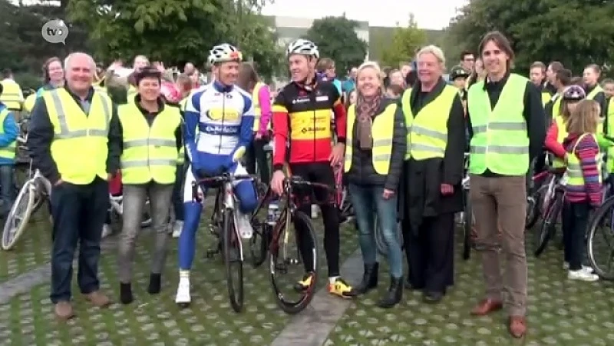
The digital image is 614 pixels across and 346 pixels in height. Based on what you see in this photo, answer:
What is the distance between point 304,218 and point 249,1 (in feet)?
140

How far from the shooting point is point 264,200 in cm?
822

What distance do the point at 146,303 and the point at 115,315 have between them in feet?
1.24

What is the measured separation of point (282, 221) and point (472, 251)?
2895 millimetres

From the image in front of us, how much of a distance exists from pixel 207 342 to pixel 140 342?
52cm

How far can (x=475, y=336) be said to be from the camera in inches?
242

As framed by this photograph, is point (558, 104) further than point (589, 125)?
Yes

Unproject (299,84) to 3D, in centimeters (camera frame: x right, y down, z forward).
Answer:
(-6, -75, 674)

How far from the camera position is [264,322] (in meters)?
6.49

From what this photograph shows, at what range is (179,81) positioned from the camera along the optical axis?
11.4 meters

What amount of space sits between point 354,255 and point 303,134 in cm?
243

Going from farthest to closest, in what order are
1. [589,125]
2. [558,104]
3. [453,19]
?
[453,19]
[558,104]
[589,125]

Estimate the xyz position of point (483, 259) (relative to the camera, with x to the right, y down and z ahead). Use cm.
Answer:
(147, 72, 664)

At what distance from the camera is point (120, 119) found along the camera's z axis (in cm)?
702

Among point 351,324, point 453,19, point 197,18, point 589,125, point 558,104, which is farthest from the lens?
point 453,19

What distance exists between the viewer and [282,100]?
22.1 ft

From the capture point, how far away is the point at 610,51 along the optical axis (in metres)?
40.4

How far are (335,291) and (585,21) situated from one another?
1431 inches

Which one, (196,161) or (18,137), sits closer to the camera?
(196,161)

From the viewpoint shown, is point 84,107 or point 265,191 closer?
point 84,107

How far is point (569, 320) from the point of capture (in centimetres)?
656

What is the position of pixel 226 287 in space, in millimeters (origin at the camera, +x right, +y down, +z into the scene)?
(-762, 1072, 7527)

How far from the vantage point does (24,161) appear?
36.7 ft
